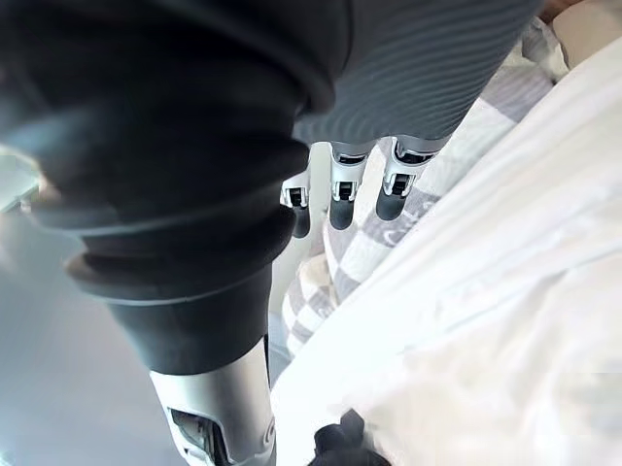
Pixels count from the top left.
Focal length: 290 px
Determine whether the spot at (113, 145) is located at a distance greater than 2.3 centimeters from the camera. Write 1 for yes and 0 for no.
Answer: 1
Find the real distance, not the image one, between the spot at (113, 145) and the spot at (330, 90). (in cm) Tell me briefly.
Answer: ~4.4 centimeters
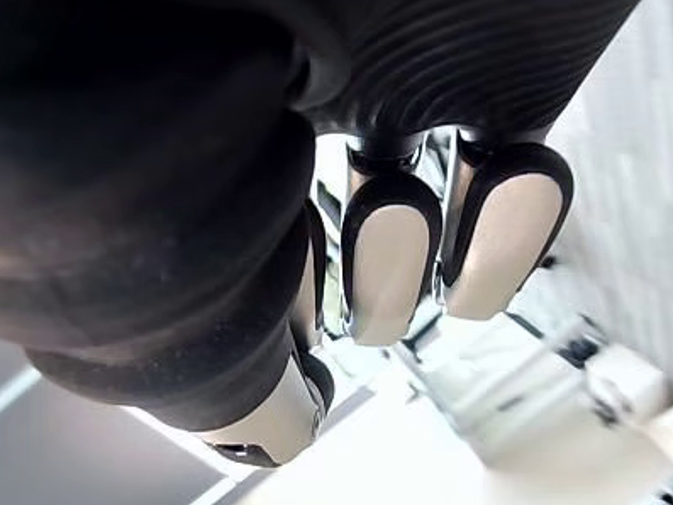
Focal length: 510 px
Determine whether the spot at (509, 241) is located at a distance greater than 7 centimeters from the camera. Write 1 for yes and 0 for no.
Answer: 1
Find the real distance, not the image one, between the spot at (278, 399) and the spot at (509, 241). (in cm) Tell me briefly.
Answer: ~5.4 centimeters
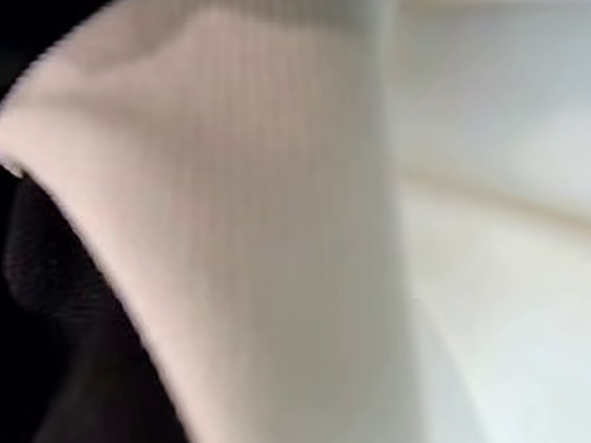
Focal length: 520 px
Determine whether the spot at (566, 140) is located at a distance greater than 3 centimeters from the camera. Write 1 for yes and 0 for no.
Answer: 1
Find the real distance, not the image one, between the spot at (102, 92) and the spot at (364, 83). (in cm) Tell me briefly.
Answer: ~2.6 centimeters
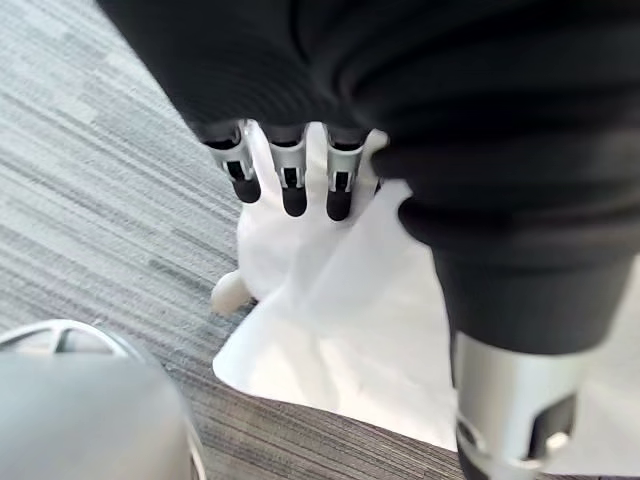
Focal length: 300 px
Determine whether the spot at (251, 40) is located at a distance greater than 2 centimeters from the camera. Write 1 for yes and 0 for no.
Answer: 1
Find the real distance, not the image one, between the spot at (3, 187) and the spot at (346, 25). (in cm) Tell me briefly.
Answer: ~66.8 centimeters
